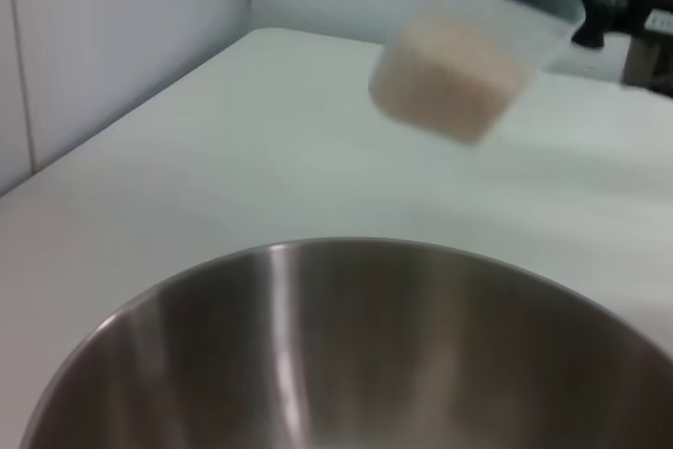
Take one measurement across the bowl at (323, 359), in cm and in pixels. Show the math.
Actual span ≈ 20.8 cm
Opposite edges: (69, 360), (670, 360)
Span in pixels = 670 - 69 = 601 px
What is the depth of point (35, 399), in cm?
38.3
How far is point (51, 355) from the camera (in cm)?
41.0
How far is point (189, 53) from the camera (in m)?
0.776
